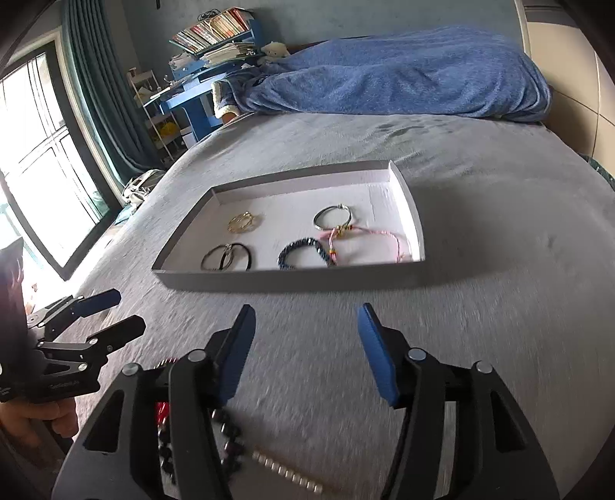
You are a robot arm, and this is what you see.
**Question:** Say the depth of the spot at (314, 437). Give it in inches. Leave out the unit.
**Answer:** 5.0

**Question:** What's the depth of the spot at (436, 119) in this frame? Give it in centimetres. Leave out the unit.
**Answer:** 54.9

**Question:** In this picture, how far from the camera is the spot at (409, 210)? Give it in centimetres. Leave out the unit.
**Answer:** 22.9

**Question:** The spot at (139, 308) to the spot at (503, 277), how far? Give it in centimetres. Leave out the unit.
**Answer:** 42.3

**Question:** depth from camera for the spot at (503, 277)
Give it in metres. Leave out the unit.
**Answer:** 0.170

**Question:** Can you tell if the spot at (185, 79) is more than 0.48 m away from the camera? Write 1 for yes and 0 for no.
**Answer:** 1

